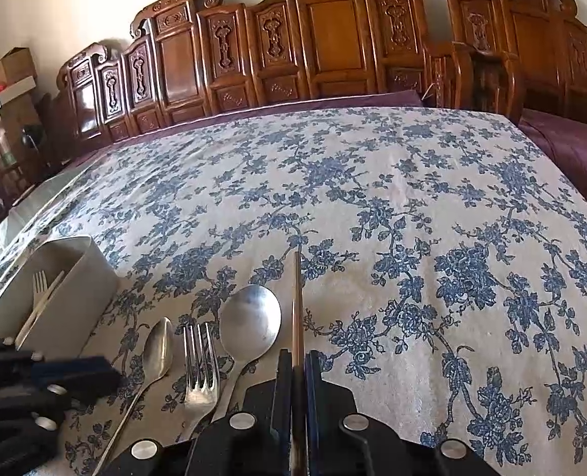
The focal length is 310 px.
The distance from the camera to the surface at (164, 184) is 435 mm.
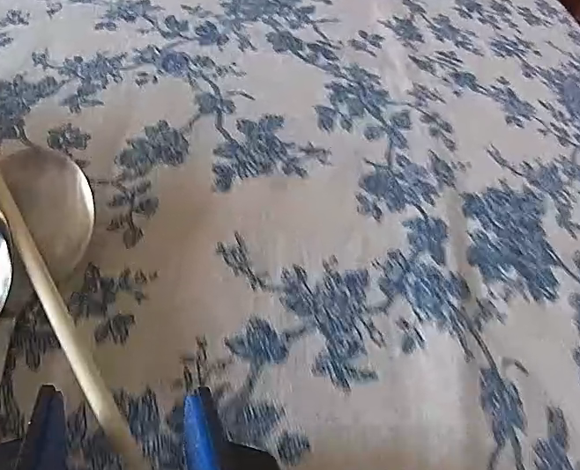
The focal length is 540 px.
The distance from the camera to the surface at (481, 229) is 214 mm.
